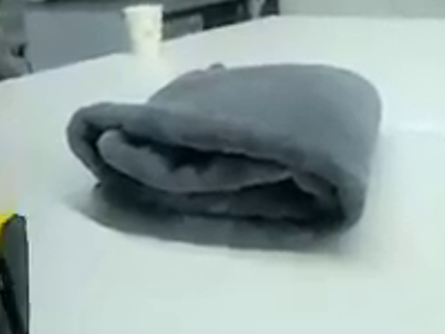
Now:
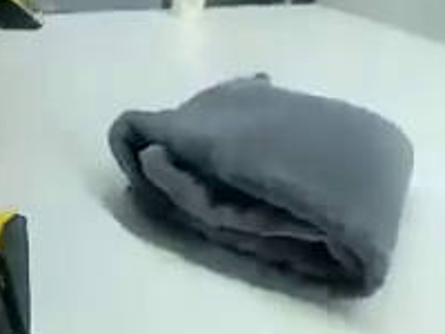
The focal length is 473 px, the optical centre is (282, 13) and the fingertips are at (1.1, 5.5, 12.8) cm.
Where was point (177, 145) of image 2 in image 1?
[129, 124]
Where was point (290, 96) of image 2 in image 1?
[243, 71]
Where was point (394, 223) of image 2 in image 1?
[365, 148]
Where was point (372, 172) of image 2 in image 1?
[327, 104]
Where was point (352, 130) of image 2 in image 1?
[304, 77]
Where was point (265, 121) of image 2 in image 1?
[217, 90]
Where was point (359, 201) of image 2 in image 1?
[315, 128]
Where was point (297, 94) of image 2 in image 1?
[249, 68]
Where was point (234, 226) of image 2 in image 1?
[200, 188]
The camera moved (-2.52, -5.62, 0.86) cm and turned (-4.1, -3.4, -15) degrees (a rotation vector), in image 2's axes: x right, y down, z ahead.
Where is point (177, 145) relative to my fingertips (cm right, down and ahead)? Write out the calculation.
Match in image 1: (129, 124)
Lens distortion: significant, but it mostly cancels in the depth
Without the rotation = (129, 124) rotated by (4.1, 3.4, 15) degrees = (142, 49)
Parallax in y = 49 - 145 = -96 px
Pixels from centre = 49 - 13 = 36 px
Depth = (focal length * move down - pixels from centre * move ahead) / parallax = (473 * (-5.62) - 36 * 0.86) / (-96) = (-2658.26 - 30.96) / (-96) = -2689.22 / (-96) = 28.0 cm
Right of the camera ~ -6.5 cm
Down from the camera ~ 8.2 cm
Offset = (right, down, depth) - fingertips = (-6.5, 8.2, 28.0) - (1.1, 5.5, 12.8) = (-7.6, 2.7, 15.2) cm
Is that point where the fingertips would close? no
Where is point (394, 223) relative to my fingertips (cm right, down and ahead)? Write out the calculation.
Match in image 1: (365, 148)
Lens distortion: too large to triangulate
Depth ~ 26.2 cm
Right of the camera ~ 6.8 cm
Down from the camera ~ 12.8 cm
Offset = (right, down, depth) - fingertips = (6.8, 12.8, 26.2) - (1.1, 5.5, 12.8) = (5.7, 7.3, 13.4) cm
Is that point where the fingertips would close? no
